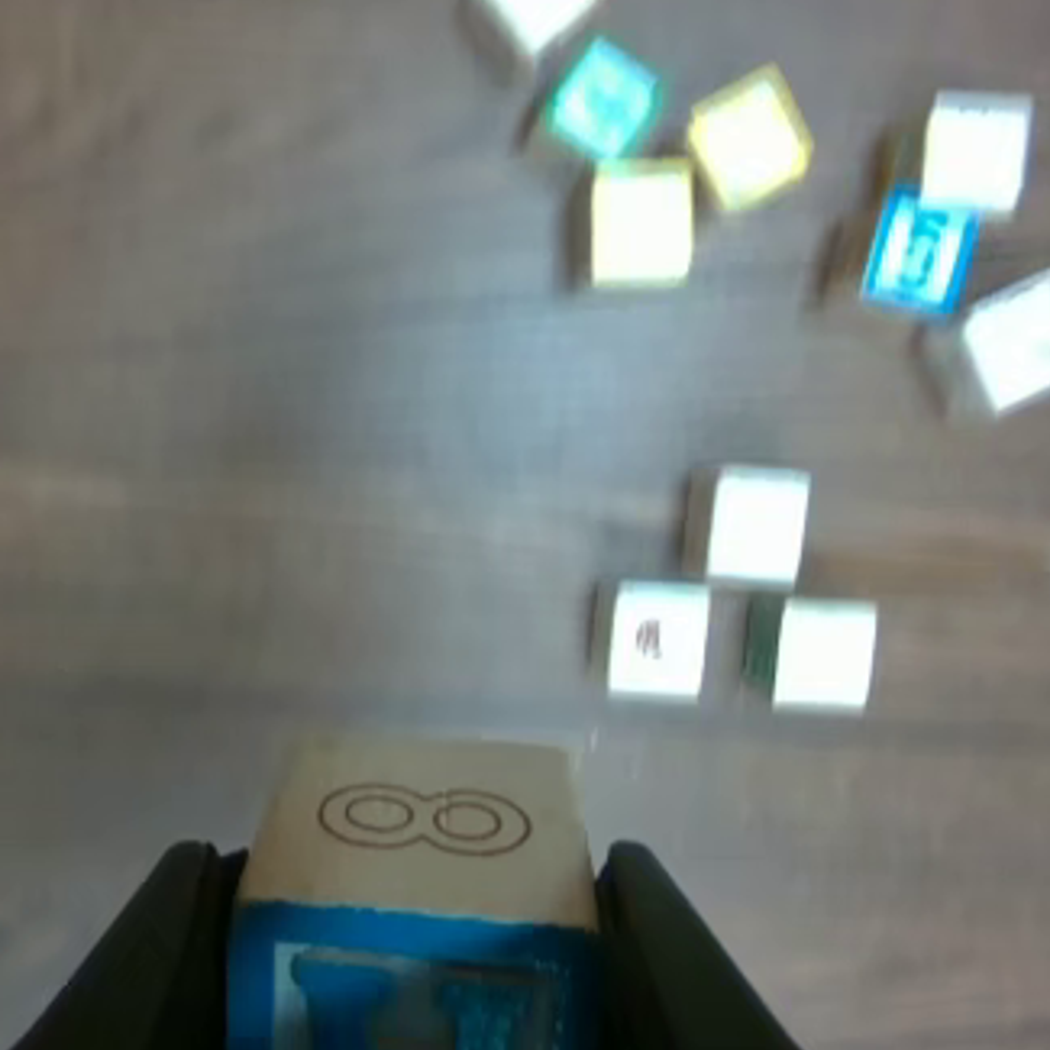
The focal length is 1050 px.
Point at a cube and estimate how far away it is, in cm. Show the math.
Position in the image: (747, 130)
Opposite edges: (724, 89), (776, 193)
Span in the image = √((776 − 724)² + (193 − 89)²) = 116 px
True span ≈ 3.5 cm
Distance from the camera = focal length × true span / span in the image = 1050 × 3.5 / 116 = 31.7 cm
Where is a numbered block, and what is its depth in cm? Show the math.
Position in the image: (411, 938)
Opposite edges: (231, 927), (596, 927)
Span in the image = 596 − 231 = 365 px
True span ≈ 2.7 cm
Distance from the camera = focal length × true span / span in the image = 1050 × 2.7 / 365 = 7.8 cm
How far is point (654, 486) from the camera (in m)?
0.36
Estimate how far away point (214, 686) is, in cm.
36.2
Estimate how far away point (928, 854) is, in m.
0.37
